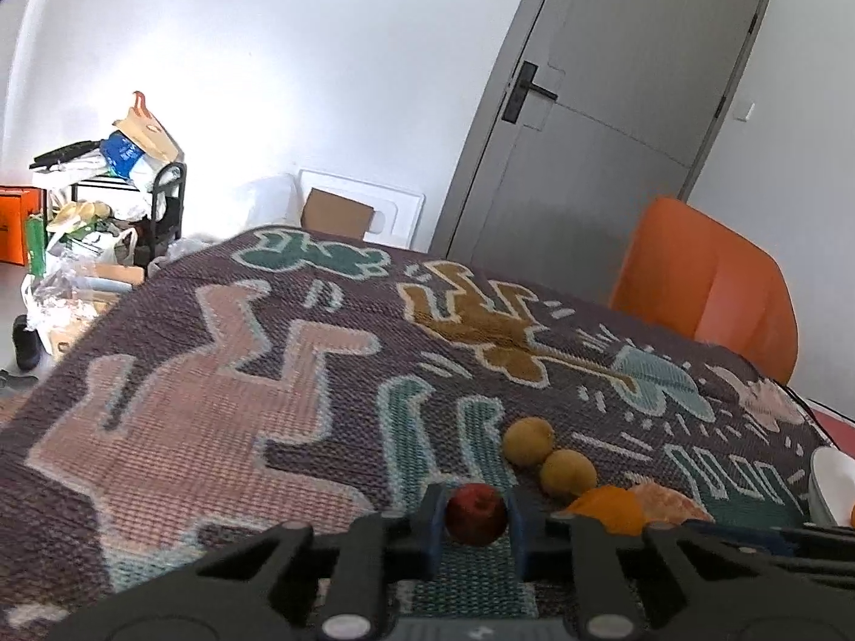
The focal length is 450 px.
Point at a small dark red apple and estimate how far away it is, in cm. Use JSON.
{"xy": [476, 518], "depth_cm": 12.4}
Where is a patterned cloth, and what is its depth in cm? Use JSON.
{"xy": [280, 375], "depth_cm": 22.5}
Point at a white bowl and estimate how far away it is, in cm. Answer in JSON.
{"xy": [843, 480], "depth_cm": 31.9}
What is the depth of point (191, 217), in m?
1.413
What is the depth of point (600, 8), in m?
1.127
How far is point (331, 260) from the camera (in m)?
0.358
